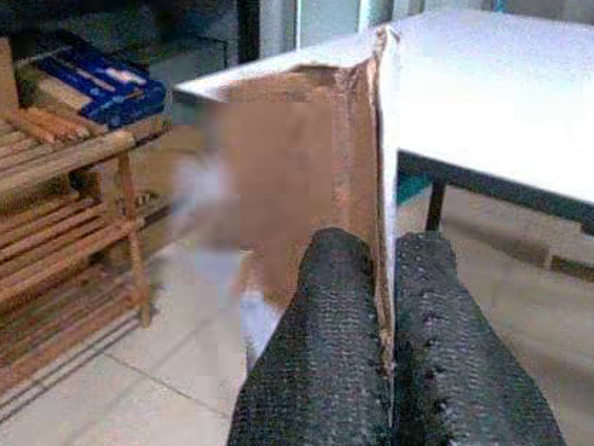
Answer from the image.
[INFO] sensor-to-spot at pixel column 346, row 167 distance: 0.12 m
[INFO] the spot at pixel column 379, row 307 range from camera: 0.08 m
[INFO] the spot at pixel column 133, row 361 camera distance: 1.18 m
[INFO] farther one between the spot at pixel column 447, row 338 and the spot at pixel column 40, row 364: the spot at pixel column 40, row 364
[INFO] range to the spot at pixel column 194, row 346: 1.21 m
